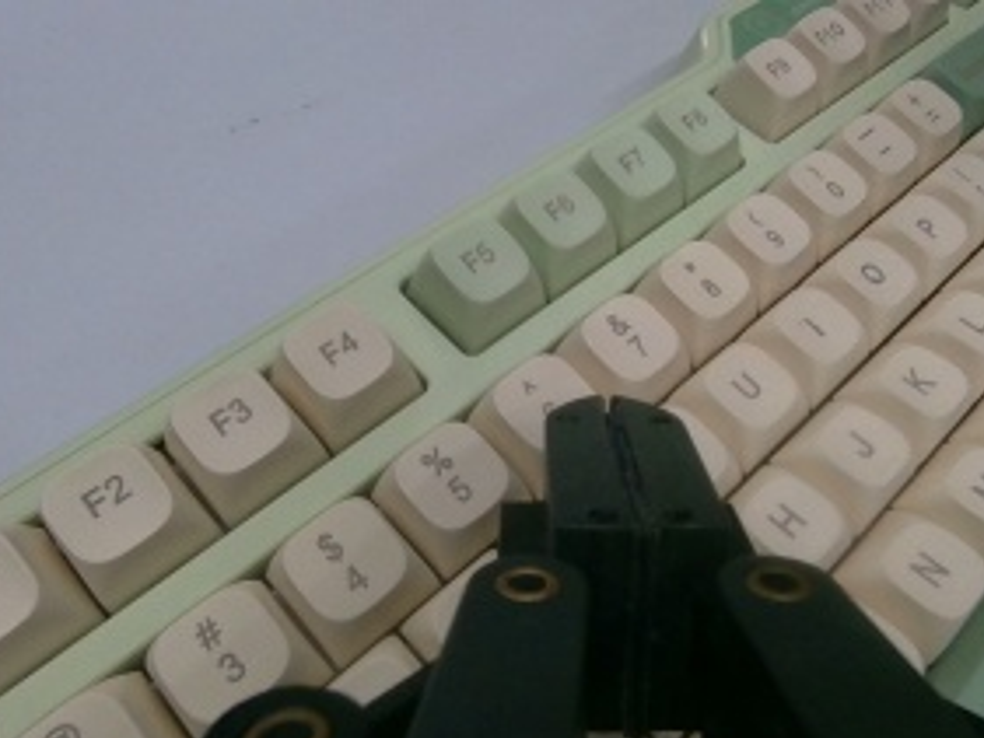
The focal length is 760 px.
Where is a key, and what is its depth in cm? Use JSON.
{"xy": [131, 526], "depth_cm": 10.2}
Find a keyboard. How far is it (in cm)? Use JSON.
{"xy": [894, 250], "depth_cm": 14.4}
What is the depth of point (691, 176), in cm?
14.9
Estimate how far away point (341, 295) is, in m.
0.133
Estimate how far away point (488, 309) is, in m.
0.127
